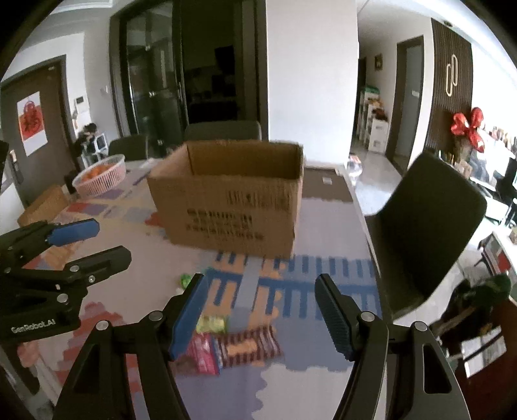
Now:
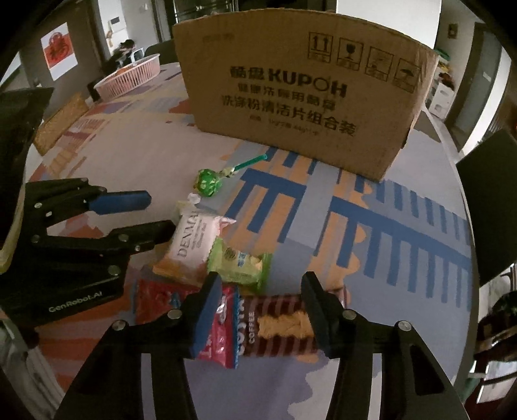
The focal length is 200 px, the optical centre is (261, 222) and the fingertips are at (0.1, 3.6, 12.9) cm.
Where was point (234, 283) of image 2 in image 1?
[210, 332]
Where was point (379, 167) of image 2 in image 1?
[285, 252]
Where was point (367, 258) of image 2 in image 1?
[284, 307]
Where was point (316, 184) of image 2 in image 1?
[249, 271]
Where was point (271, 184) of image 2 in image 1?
[222, 276]
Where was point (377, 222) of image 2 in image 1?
[289, 285]
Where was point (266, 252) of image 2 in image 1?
[225, 314]
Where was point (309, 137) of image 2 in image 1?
[239, 244]
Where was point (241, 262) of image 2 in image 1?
[213, 321]
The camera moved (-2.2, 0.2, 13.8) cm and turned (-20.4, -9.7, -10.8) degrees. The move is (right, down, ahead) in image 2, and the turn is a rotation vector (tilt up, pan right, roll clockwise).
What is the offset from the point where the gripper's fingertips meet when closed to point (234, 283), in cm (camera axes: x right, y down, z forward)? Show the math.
Match in image 1: (210, 332)
Lens distortion: too large to triangulate
Estimated depth ≈ 13.0 cm
Right of the camera = (x − centre x) × depth ÷ focal length = (234 − 261) × 13.0 ÷ 200 = -1.8 cm
Down from the camera = (y − centre y) × depth ÷ focal length = (283 − 222) × 13.0 ÷ 200 = 4.0 cm
From the fingertips = (right, down, depth) − fingertips = (-1.8, 4.0, 13.0) − (0.1, 3.6, 12.9) = (-1.9, 0.4, 0.1) cm
Between the fingers? yes
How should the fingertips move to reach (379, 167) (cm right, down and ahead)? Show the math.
Match in image 1: (285, 252)
Lens distortion: too large to triangulate
Estimated depth ≈ 16.3 cm
Right of the camera ≈ 11.4 cm
Down from the camera ≈ -5.3 cm
From the fingertips = (right, down, depth) − fingertips = (11.4, -5.3, 16.3) − (0.1, 3.6, 12.9) = (11.3, -8.9, 3.4) cm
Between the fingers? no
